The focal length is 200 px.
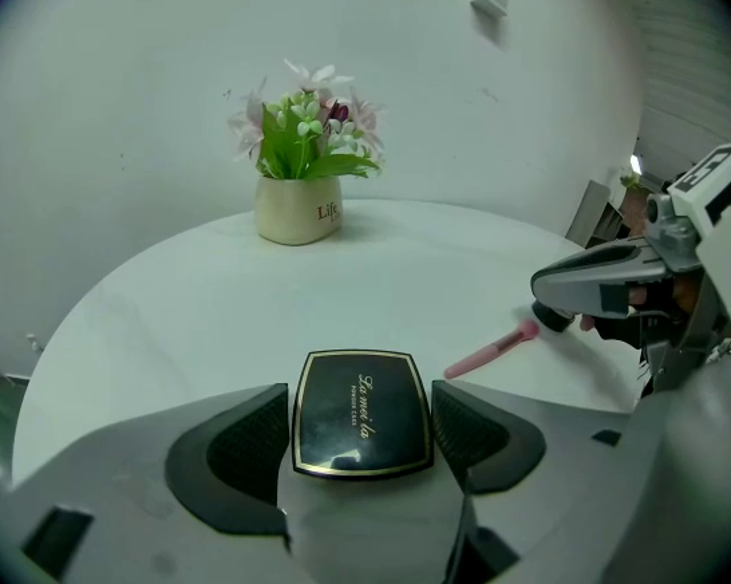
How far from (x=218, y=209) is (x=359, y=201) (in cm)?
29.5

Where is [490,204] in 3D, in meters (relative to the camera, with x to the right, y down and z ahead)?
(0.398, -0.276, 0.553)

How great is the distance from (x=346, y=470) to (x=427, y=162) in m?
0.543

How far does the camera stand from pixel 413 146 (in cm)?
38.6

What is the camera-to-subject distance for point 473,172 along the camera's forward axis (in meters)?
0.466

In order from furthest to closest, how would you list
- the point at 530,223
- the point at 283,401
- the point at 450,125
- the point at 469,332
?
the point at 530,223 > the point at 450,125 > the point at 469,332 > the point at 283,401

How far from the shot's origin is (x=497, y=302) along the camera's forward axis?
0.649 feet

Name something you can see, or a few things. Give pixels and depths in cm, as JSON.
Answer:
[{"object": "black compact", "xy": [360, 411], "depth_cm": 9.5}]

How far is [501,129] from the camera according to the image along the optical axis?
40.0 centimetres

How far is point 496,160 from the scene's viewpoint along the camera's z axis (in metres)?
0.459

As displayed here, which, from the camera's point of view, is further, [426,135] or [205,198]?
[426,135]

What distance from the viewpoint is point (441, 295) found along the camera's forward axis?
0.195 meters

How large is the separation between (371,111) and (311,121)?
0.325ft

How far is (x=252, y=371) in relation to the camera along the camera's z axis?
0.113m

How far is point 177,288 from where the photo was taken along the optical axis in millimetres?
157

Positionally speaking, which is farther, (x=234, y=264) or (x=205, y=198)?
(x=205, y=198)

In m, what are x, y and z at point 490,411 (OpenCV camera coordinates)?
(0.048, 0.046, 0.065)

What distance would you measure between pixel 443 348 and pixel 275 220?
0.220 metres
